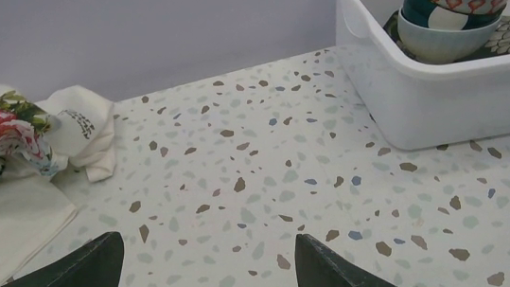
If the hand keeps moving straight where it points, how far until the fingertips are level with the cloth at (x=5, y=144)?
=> About 0.234m.
